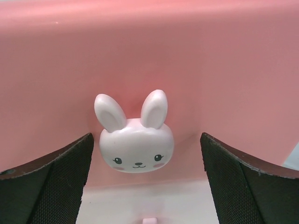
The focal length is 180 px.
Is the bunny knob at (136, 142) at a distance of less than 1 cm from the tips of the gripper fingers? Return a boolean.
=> False
